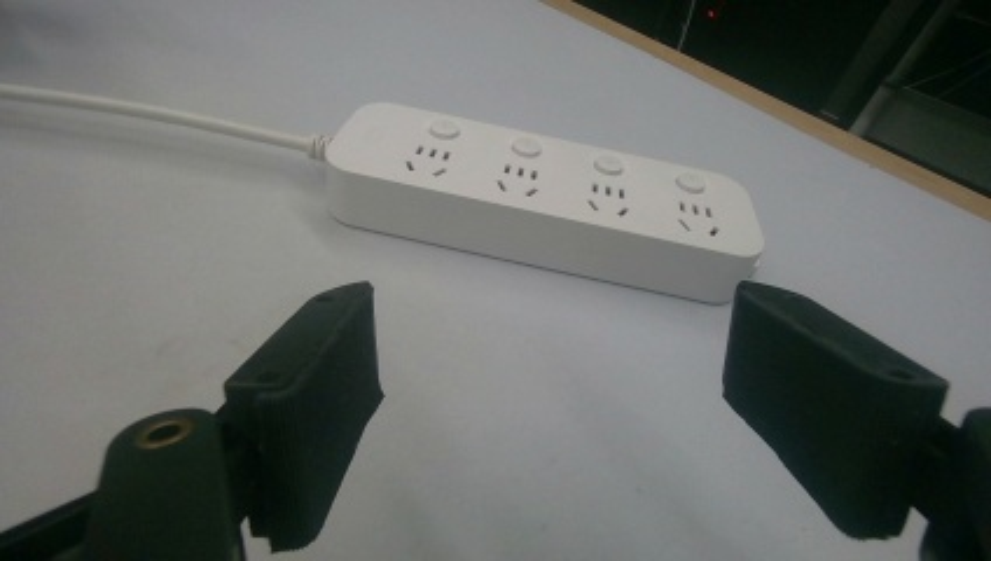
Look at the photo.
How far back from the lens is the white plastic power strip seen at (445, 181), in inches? Around 8.6 in
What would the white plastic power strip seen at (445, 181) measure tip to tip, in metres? Around 0.190 m
